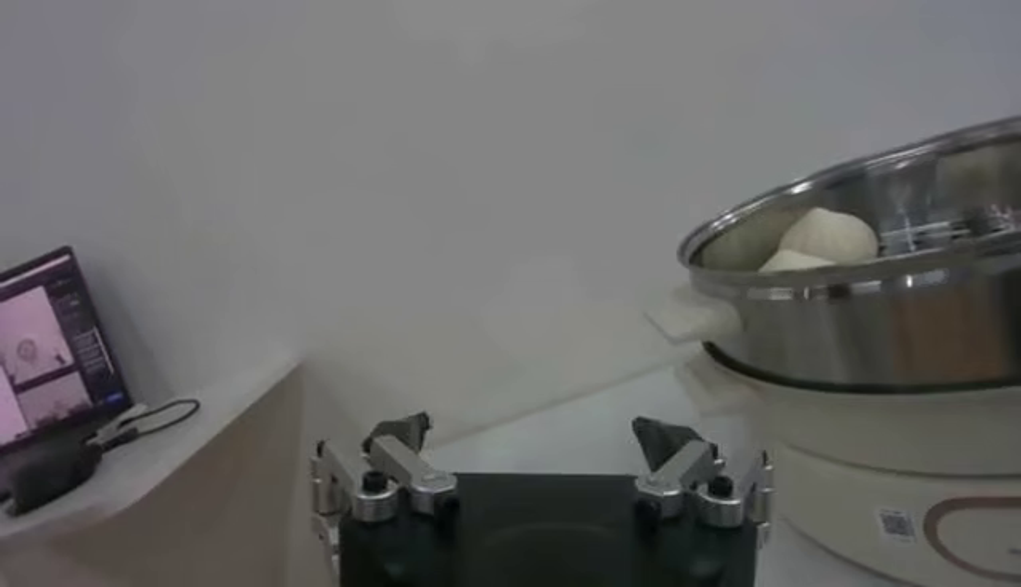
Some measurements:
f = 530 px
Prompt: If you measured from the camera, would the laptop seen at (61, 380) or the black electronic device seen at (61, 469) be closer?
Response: the black electronic device

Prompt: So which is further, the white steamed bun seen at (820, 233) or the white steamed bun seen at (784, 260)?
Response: the white steamed bun seen at (820, 233)

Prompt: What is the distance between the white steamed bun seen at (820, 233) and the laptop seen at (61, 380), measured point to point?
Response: around 96.9 centimeters

